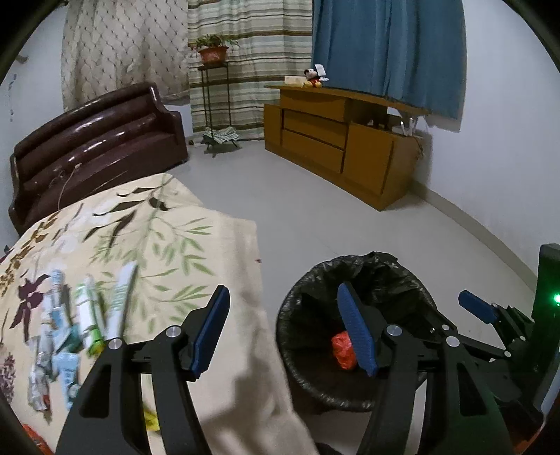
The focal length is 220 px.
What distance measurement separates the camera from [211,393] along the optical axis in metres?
0.112

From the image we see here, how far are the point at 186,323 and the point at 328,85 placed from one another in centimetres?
189.7

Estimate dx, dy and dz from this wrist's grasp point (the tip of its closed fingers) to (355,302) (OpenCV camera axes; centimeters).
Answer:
(3.5, -0.3, -3.6)

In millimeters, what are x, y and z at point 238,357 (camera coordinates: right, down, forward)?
(-32, 89, 137)

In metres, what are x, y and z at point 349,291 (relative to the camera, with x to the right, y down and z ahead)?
(0.034, 0.028, 0.104)

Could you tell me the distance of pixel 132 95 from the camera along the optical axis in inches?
59.76

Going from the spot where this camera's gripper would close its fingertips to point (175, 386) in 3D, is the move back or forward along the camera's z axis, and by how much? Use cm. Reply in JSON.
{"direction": "back", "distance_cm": 8.4}

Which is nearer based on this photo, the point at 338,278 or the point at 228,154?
the point at 338,278

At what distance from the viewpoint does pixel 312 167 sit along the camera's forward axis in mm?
1651

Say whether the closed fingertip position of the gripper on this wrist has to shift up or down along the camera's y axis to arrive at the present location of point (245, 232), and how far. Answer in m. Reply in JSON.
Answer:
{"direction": "up", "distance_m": 0.038}

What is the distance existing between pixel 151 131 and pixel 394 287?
2.473 m

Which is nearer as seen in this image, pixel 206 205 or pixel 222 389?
pixel 222 389

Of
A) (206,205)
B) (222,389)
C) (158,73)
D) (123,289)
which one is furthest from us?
(158,73)

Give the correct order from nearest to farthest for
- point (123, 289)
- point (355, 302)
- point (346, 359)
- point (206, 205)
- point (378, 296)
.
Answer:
1. point (355, 302)
2. point (123, 289)
3. point (346, 359)
4. point (378, 296)
5. point (206, 205)

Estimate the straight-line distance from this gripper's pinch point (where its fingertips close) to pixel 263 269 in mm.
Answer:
854

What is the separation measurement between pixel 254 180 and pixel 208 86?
127.6cm

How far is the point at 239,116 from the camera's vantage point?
208.5 centimetres

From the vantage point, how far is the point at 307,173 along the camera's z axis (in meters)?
1.685

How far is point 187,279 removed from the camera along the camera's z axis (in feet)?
0.600

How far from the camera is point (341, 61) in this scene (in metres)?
1.392

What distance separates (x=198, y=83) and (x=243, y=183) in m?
1.487

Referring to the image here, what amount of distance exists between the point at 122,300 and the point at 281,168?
171.4 centimetres

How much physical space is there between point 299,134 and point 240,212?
829 millimetres

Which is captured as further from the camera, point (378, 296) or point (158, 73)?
point (158, 73)

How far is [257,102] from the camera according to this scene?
2019mm

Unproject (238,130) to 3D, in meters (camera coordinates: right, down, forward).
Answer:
(-0.504, -1.179, 2.170)

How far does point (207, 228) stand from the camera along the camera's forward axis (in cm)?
24.0
